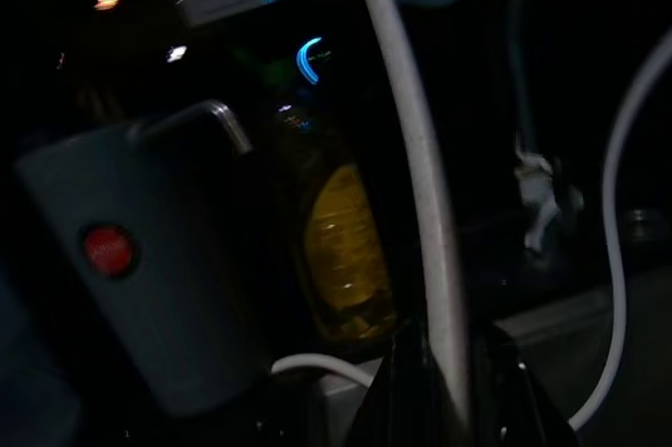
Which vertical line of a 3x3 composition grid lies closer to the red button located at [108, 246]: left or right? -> Left
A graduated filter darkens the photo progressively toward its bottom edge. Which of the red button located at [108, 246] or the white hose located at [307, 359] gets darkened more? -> The white hose
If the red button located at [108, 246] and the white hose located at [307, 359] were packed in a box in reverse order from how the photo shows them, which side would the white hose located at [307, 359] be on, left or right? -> Left
